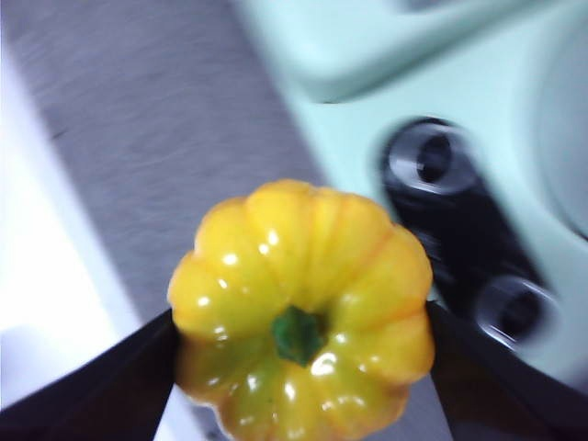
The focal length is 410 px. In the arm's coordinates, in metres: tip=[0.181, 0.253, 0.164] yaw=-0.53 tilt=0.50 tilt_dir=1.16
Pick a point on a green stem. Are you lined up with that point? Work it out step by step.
Green stem: pixel (296, 335)
Going straight down, the gripper lands at: (304, 318)
Error right in the image ≈ -0.001 m
Error up in the image ≈ -0.001 m
Image right, in the arm's axes = (cos(yaw), sin(yaw)) = (cos(-0.53), sin(-0.53)) = (0.863, -0.506)
Image up, in the arm's axes = (-sin(yaw), cos(yaw)) = (0.506, 0.863)
Move = error right * image right + error up * image up = -0.001 * (0.863, -0.506) + (-0.001) * (0.506, 0.863) = (-0.001, 0.000) m
Goal = tip + move = (0.181, 0.253) + (-0.001, 0.000) = (0.180, 0.253) m
Length of the move = sqrt((-0.001)^2 + 0.000^2) = 0.001 m
Lined up (within 0.02 m)? 0.001 < 0.02, so yes
